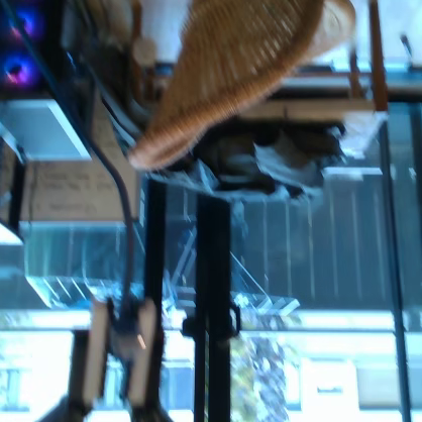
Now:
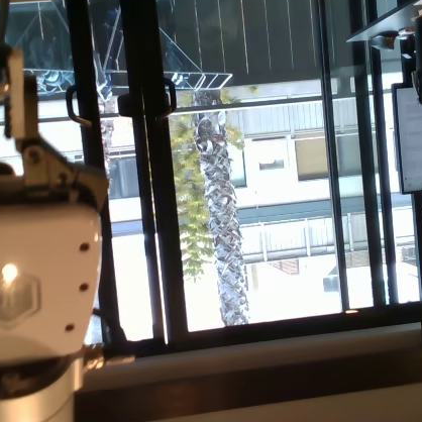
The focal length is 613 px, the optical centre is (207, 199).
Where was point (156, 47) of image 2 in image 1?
[226, 271]
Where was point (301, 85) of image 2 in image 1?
[369, 316]
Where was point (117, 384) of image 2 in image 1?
out of view
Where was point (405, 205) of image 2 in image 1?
out of view
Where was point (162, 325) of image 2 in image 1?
out of view
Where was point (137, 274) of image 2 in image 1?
out of view
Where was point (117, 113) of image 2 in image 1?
[178, 329]
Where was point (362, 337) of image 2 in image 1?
out of view
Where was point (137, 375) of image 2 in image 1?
out of view
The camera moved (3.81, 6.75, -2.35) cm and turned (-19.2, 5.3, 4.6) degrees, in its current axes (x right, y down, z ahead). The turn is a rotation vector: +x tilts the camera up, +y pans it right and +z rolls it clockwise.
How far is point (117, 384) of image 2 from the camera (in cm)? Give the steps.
In image 1: out of view, so can't triangulate
Depth ≈ 253.4 cm
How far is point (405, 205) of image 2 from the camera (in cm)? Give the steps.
In image 1: out of view, so can't triangulate
Depth ≈ 262.3 cm
